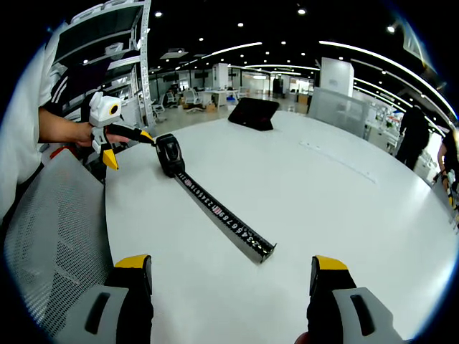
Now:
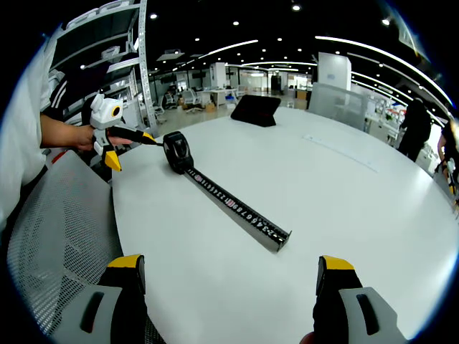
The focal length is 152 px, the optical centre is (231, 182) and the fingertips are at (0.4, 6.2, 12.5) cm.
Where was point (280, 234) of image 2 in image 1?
[264, 246]
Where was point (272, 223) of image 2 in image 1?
[257, 234]
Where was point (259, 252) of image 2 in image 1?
[243, 263]
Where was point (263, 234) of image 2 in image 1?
[247, 245]
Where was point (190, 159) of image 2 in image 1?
[181, 162]
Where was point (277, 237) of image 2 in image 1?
[261, 249]
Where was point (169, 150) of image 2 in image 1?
[161, 152]
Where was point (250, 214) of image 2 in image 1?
[236, 223]
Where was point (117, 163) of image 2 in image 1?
[114, 162]
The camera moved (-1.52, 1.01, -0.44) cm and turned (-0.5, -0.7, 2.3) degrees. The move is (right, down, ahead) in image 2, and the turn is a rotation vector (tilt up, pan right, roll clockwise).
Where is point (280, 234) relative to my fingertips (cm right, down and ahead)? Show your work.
In image 1: (264, 246)
Lens distortion: small
With the camera's turn undone = (264, 246) rotated by (0.5, 0.7, -2.3) degrees = (268, 243)
Disparity in x = 268 - 280 = -12 px
Pixels from centre = 268 - 231 = 37 px
Depth = (focal length * move right - pixels from centre * move ahead) / disparity = (152 * (-1.52) - 37 * (-0.44)) / (-12) = (-231.04 - (-16.28)) / (-12) = -214.76 / (-12) = 17.9 cm
Right of the camera ≈ 6.2 cm
Down from the camera ≈ 6.7 cm
From the fingertips = (right, down, depth) - fingertips = (6.2, 6.7, 17.9) - (0.4, 6.2, 12.5) = (5.8, 0.5, 5.4) cm
Is that point where the fingertips would close? no
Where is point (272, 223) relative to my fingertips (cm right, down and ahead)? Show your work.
In image 1: (257, 234)
Lens distortion: small
With the camera's turn undone = (257, 234) rotated by (0.5, 0.7, -2.3) degrees = (261, 232)
Disparity in x = 261 - 272 = -11 px
Pixels from centre = 261 - 231 = 30 px
Depth = (focal length * move right - pixels from centre * move ahead) / disparity = (152 * (-1.52) - 30 * (-0.44)) / (-11) = (-231.04 - (-13.2)) / (-11) = -217.84 / (-11) = 19.8 cm
Right of the camera ≈ 5.6 cm
Down from the camera ≈ 5.7 cm
From the fingertips = (right, down, depth) - fingertips = (5.6, 5.7, 19.8) - (0.4, 6.2, 12.5) = (5.2, -0.5, 7.3) cm
Is that point where the fingertips would close? no
